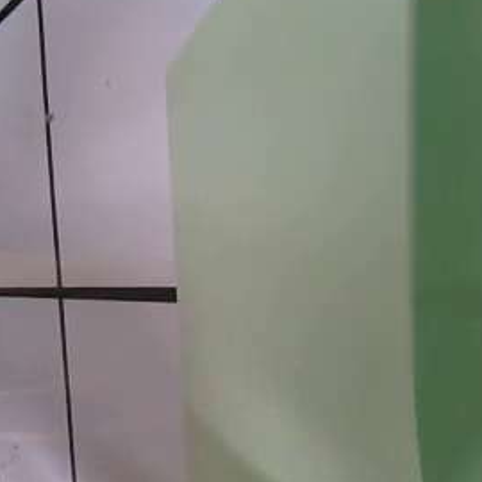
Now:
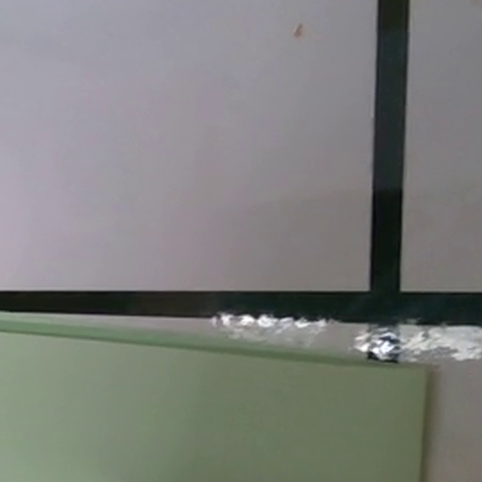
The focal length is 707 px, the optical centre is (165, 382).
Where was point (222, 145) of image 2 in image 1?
out of view
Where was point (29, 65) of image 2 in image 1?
out of view
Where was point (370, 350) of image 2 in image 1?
out of view
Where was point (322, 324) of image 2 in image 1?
out of view
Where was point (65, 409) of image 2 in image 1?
out of view
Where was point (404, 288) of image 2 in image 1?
out of view
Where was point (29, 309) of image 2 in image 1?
out of view
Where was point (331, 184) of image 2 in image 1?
out of view
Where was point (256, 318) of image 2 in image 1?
out of view
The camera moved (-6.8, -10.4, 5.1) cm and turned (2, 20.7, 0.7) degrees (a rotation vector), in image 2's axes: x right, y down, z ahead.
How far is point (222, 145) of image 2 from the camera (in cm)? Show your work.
Match in image 1: out of view, so can't triangulate
Estimated depth: about 9.7 cm
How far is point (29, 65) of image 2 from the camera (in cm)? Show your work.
Match in image 1: out of view, so can't triangulate
Estimated depth: about 11.9 cm
